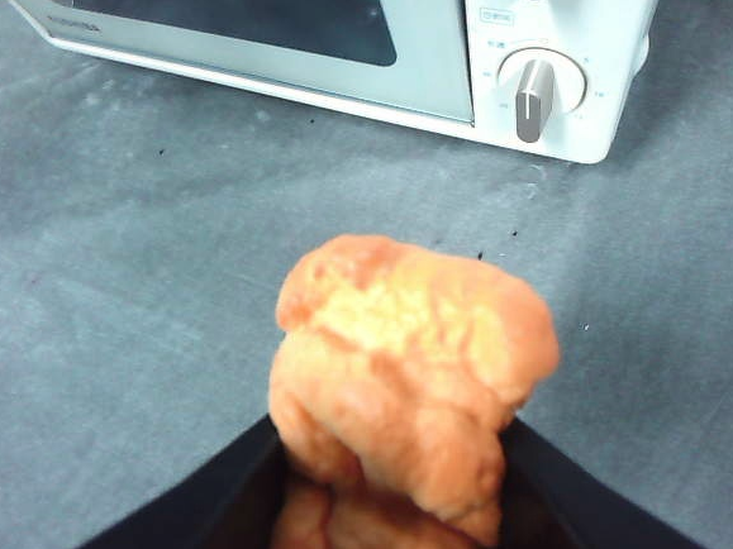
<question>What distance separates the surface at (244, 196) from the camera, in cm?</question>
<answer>about 34.2 cm</answer>
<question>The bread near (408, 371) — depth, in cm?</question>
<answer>about 9.8 cm</answer>
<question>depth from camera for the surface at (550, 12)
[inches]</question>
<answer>about 8.0 in</answer>
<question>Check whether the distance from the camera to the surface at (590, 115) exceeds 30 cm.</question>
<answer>no</answer>
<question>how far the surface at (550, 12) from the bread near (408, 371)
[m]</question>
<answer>about 0.165 m</answer>
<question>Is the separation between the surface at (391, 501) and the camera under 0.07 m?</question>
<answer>no</answer>
